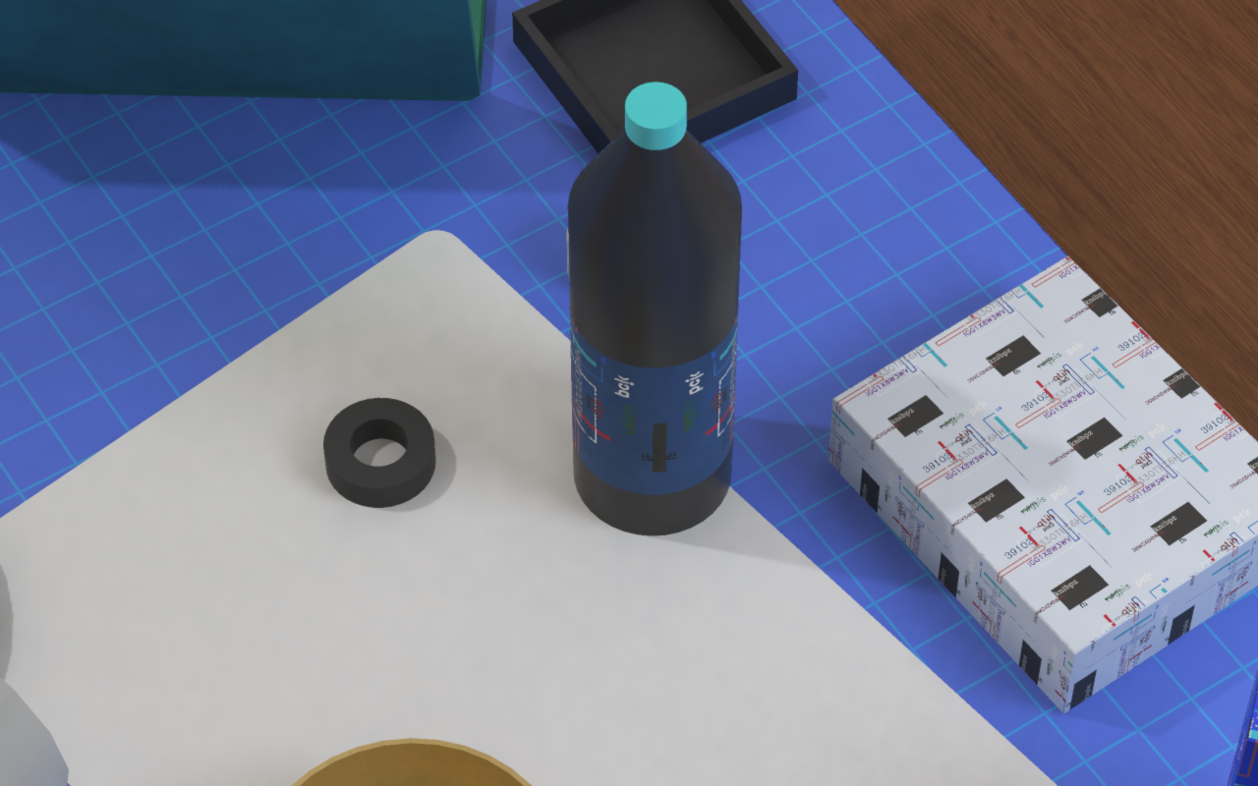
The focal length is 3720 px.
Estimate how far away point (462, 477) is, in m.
2.062
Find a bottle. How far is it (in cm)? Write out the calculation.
Pixel: (654, 321)
Edges: (570, 309), (737, 309)
Span in the image = 737 - 570 = 167 px
Real span: about 8.6 cm
Depth = focal length * real span / span in the image = 3720 * 8.6 / 167 = 191.6 cm
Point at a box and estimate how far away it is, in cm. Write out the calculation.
Pixel: (1058, 480)
Edges: (935, 336), (1201, 622)
Span in the image = sqrt((1201 - 935)^2 + (622 - 336)^2) = 391 px
Real span: about 21.3 cm
Depth = focal length * real span / span in the image = 3720 * 21.3 / 391 = 202.6 cm
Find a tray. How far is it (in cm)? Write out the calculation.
Pixel: (655, 48)
Edges: (540, 76), (797, 76)
Span in the image = 797 - 540 = 257 px
Real span: about 15.4 cm
Depth = focal length * real span / span in the image = 3720 * 15.4 / 257 = 222.9 cm
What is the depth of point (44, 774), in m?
1.307
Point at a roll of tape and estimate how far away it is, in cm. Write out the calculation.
Pixel: (381, 478)
Edges: (324, 458), (435, 447)
Span in the image = sqrt((435 - 324)^2 + (458 - 447)^2) = 112 px
Real span: about 6.1 cm
Depth = focal length * real span / span in the image = 3720 * 6.1 / 112 = 202.6 cm
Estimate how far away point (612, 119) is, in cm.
221.1
